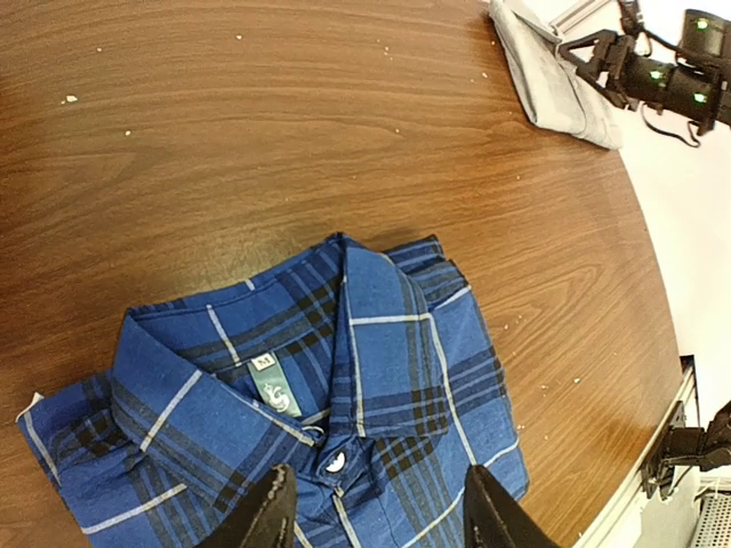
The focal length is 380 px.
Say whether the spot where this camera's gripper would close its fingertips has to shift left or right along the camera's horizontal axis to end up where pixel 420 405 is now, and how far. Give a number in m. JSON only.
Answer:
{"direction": "right", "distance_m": 0.025}

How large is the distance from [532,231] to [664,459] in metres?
0.429

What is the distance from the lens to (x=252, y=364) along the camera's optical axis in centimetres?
18.2

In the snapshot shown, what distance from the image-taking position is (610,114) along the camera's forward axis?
505mm

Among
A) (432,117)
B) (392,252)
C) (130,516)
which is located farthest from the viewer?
(432,117)

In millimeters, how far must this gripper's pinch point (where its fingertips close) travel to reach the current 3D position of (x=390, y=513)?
121

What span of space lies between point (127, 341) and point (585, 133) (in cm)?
55.2

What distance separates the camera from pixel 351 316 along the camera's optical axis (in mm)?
203

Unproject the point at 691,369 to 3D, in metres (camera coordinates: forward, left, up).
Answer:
(0.568, -0.625, -0.165)

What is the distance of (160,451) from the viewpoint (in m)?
0.146

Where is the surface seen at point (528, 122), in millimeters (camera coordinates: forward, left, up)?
(412, -186, 197)

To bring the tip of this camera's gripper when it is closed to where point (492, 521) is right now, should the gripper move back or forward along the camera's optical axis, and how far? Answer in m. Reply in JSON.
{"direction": "back", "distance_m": 0.027}

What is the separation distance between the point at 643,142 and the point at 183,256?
27.88 inches

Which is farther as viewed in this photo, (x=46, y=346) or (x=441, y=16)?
(x=441, y=16)

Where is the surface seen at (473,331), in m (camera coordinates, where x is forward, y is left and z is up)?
(0.244, -0.064, -0.030)

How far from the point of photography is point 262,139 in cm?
24.4

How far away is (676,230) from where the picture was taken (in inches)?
20.91

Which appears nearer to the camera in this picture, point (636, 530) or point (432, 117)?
point (432, 117)

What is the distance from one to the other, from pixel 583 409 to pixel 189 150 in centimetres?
43.2

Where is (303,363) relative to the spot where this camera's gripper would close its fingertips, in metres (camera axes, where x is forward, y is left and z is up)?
(0.100, 0.038, 0.013)

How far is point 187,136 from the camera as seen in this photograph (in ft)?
0.717

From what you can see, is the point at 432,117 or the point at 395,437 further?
the point at 432,117

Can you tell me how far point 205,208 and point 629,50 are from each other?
18.58 inches

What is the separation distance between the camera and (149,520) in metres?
0.132

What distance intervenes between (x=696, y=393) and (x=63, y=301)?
37.28 inches

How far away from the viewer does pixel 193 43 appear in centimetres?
23.0

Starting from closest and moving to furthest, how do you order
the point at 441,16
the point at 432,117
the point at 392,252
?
the point at 392,252 → the point at 432,117 → the point at 441,16
